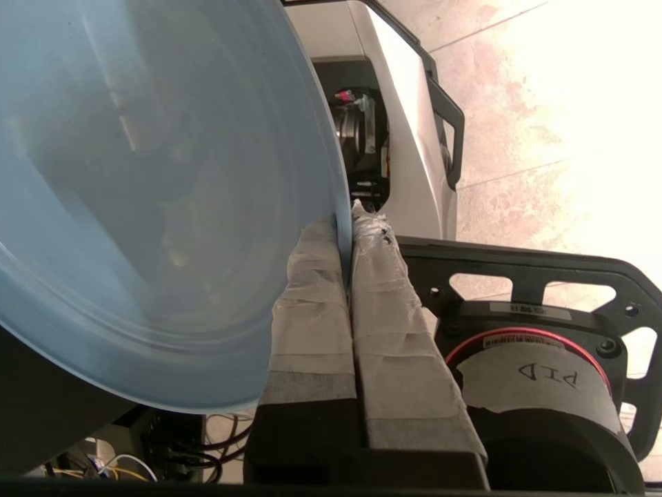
camera range to pixel 99,348 - 7.8 inches.
depth excess of pixel 620,219 over pixel 92,353 - 34.5 inches.
depth excess of pixel 604,228 over pixel 182,141 - 36.6 inches.
Distance (pixel 558,358, pixel 182,141) - 7.7 inches.
range to pixel 147,308 - 7.9 inches.
